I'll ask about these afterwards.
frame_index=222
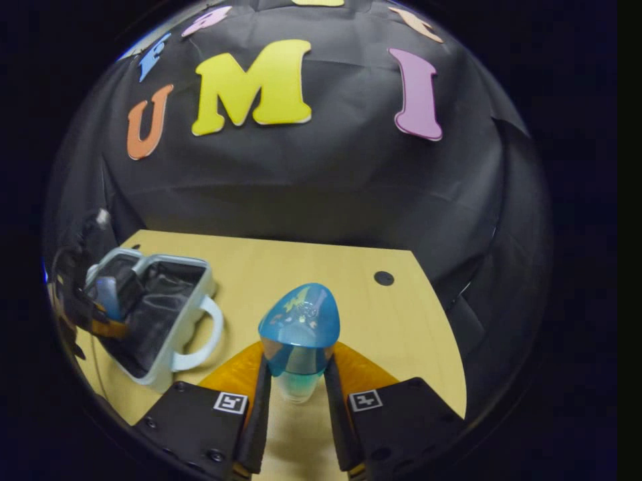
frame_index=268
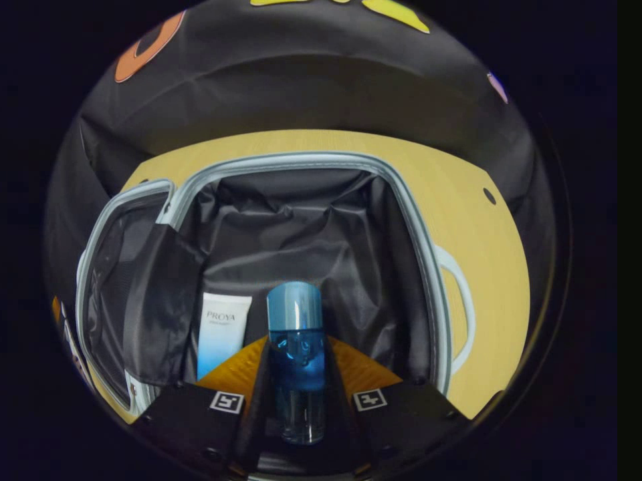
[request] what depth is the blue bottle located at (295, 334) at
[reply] 11.8cm
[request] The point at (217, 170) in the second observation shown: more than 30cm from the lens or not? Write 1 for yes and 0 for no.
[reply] 0
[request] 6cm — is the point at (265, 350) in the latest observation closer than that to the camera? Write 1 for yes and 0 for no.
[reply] 0
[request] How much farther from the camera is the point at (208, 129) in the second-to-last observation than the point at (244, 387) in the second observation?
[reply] 45.3cm
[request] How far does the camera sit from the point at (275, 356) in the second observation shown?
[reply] 11.2cm
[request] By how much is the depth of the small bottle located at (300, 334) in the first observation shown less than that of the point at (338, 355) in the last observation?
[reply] 2.6cm
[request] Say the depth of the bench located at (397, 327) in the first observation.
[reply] 40.8cm
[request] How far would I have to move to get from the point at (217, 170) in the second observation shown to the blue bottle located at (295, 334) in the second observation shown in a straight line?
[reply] 23.6cm
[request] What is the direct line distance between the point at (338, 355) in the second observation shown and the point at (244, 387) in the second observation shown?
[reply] 5.7cm
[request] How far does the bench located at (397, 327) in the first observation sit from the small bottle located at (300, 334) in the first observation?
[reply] 40.3cm
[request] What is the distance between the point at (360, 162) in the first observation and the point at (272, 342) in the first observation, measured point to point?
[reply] 59.6cm
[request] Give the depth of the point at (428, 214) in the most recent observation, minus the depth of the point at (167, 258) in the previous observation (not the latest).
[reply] -9.7cm
